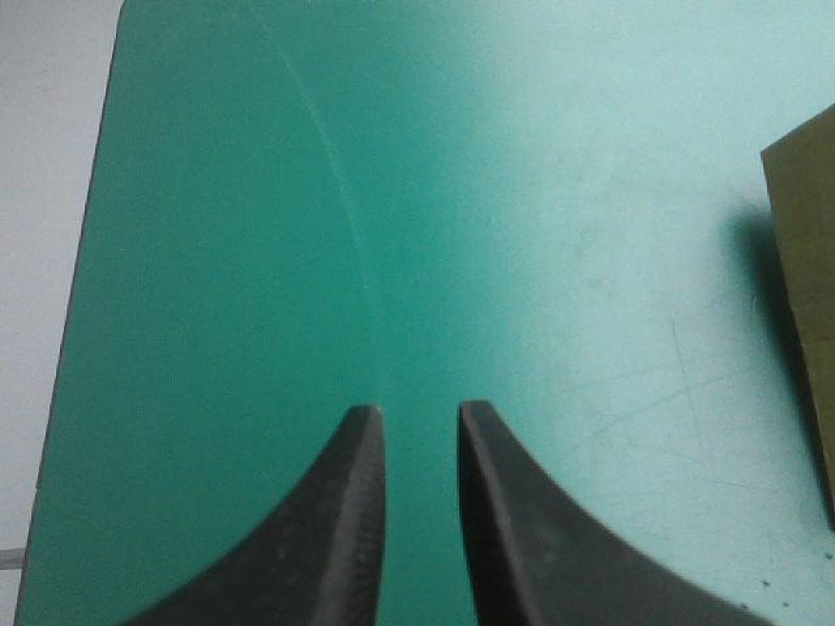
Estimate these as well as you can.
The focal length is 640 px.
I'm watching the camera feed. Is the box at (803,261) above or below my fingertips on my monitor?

Above

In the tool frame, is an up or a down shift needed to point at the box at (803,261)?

Down

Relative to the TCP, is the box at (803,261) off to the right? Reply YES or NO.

YES

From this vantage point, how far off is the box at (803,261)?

Approximately 0.296 m

